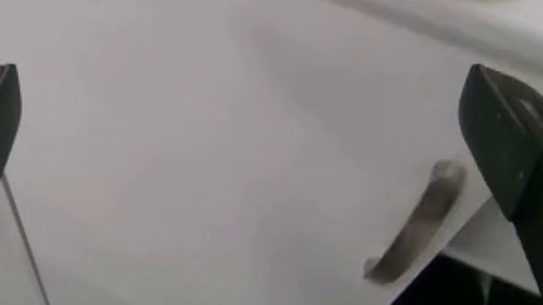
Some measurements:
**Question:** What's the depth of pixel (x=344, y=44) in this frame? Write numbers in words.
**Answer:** twenty-four centimetres

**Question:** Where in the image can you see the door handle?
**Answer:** (x=417, y=225)

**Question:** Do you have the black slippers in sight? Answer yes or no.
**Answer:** no

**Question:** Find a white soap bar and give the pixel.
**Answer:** not in the image

